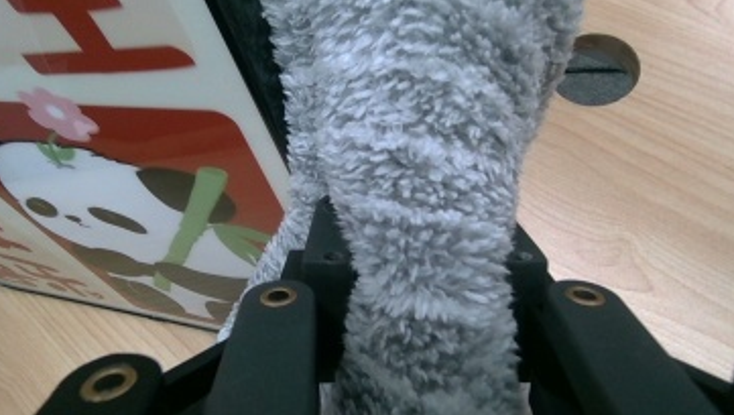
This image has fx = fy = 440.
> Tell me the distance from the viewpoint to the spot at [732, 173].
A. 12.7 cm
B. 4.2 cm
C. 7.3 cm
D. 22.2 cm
D.
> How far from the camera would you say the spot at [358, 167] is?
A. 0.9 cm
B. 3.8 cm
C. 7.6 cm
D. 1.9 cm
C.
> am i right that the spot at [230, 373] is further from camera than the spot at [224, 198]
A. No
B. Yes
A.
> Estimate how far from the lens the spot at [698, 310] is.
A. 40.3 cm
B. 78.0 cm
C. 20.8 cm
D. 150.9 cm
C.
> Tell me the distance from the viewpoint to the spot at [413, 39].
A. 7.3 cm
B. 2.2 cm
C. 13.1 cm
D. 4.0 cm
A.
